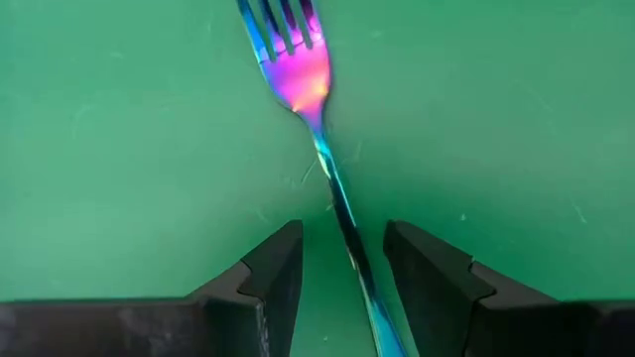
The depth of the surface at (583, 266) is 8.6 centimetres.
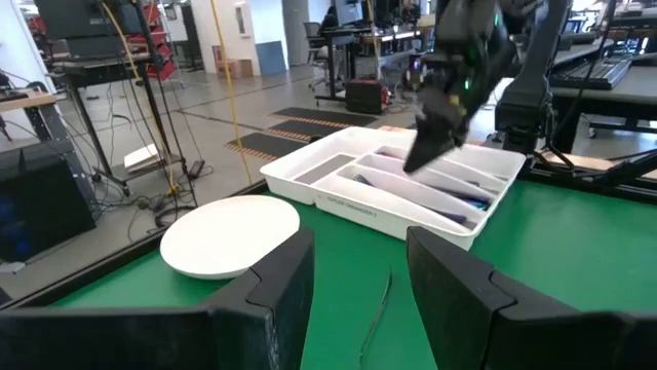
The depth of the surface at (632, 226) is 45.4 centimetres.
